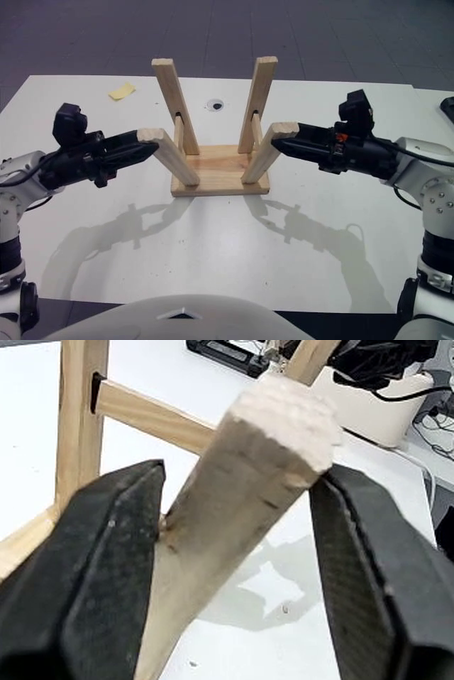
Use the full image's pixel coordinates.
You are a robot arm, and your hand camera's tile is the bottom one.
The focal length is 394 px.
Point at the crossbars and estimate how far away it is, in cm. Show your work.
Pixel: (153, 413)
Endpoints: (144, 432), (157, 401)
Size in pixels = √((157 − 144)² + (432 − 401)²) = 34 px
Real size ≈ 1.9 cm
Depth = focal length × real size / size in pixels = 394 × 1.9 / 34 = 22.0 cm
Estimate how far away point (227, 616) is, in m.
0.33
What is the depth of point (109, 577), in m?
0.07
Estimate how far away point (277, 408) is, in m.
0.09
